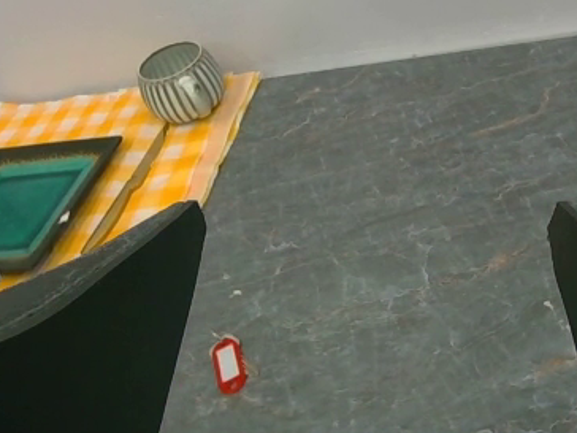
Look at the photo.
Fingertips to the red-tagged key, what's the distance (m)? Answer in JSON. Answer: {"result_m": 0.396}
